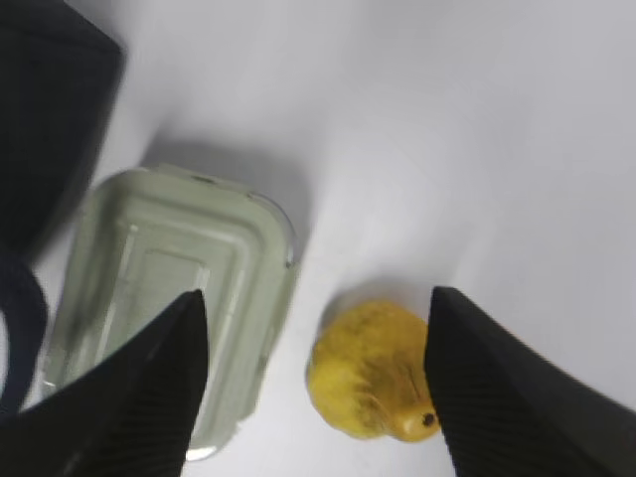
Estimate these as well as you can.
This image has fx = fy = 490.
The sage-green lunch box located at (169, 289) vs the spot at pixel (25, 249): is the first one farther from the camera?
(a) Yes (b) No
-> b
